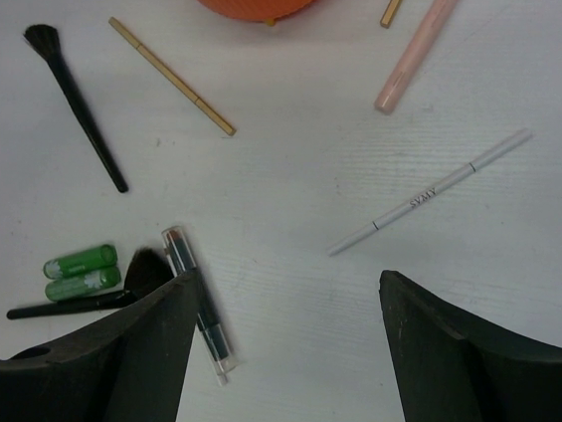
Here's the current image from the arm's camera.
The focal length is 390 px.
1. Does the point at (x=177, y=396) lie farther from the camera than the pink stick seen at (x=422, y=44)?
no
